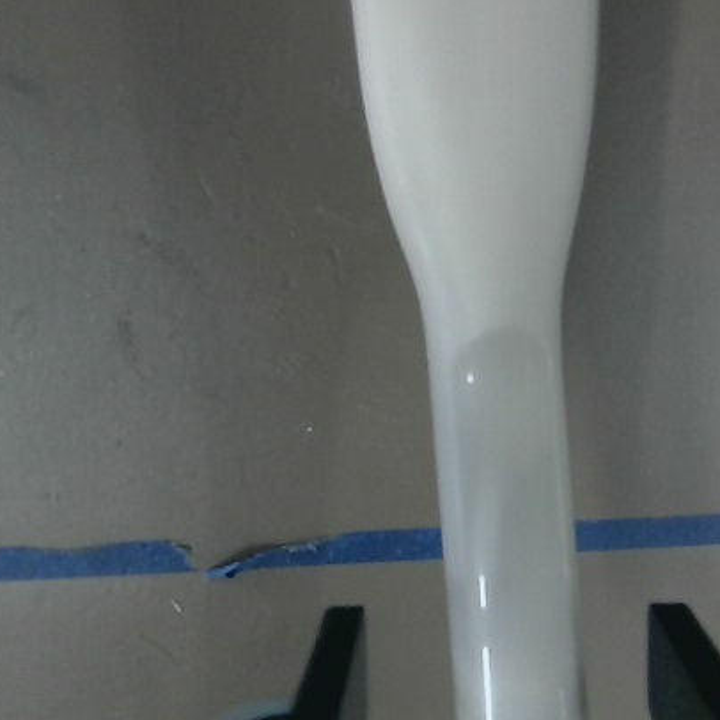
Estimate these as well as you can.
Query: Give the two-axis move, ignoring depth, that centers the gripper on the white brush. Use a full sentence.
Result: For the TCP to aim directly at the white brush, the required in-plane correction is 0.008 m left and 0.112 m up.
